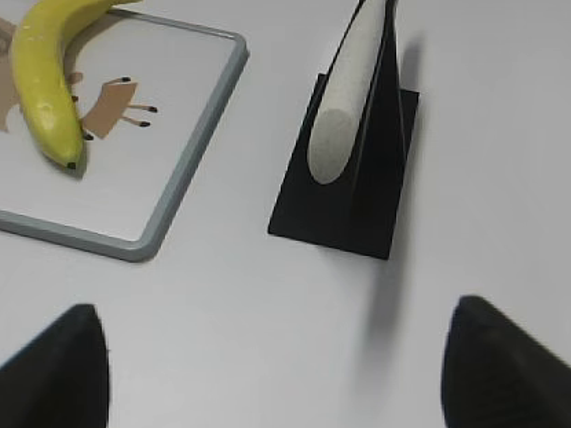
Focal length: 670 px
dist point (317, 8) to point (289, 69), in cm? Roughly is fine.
approximately 8 centimeters
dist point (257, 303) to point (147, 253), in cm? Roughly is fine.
approximately 7 centimeters
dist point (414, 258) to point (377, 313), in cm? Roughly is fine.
approximately 5 centimeters
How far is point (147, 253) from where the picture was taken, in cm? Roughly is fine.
approximately 40 centimeters
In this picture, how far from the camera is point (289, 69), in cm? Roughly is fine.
approximately 52 centimeters
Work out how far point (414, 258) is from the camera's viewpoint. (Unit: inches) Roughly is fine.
approximately 16 inches
